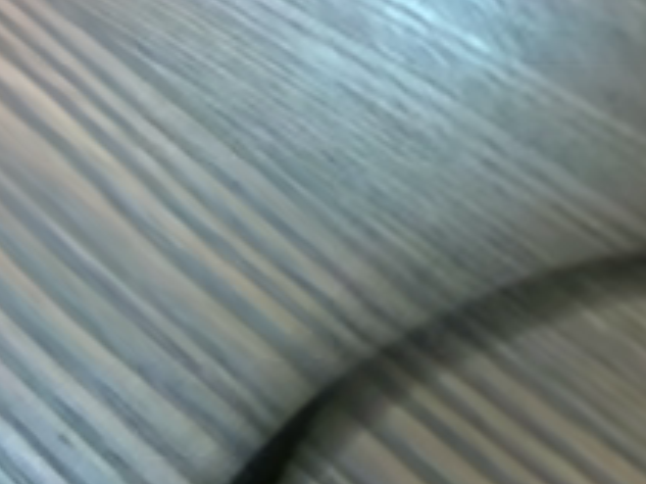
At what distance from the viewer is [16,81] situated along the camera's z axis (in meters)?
0.230

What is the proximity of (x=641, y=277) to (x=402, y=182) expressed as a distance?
0.048m

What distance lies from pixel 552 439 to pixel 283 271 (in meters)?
0.060

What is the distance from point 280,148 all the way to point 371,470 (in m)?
0.064

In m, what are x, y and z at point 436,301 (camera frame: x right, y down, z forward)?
(0.020, 0.010, 0.173)

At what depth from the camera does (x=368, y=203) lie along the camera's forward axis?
0.604ft

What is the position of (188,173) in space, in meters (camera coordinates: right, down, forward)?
(-0.025, -0.013, 0.204)

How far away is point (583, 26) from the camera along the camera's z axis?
0.174m

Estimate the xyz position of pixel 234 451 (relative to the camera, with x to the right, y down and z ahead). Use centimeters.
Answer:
(-1.5, 3.8, 18.3)

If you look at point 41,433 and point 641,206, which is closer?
point 641,206

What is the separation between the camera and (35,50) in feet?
0.755

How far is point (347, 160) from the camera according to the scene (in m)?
0.188

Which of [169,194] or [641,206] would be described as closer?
[641,206]

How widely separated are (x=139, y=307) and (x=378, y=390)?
0.174 feet

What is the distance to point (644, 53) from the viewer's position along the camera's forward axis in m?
0.168

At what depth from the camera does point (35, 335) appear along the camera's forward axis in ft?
0.687

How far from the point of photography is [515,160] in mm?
173

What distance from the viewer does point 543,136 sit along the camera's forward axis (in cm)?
17.2

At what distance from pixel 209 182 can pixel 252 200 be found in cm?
1.1

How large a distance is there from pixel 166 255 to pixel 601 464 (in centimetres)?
9.3

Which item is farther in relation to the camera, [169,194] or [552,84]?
[169,194]
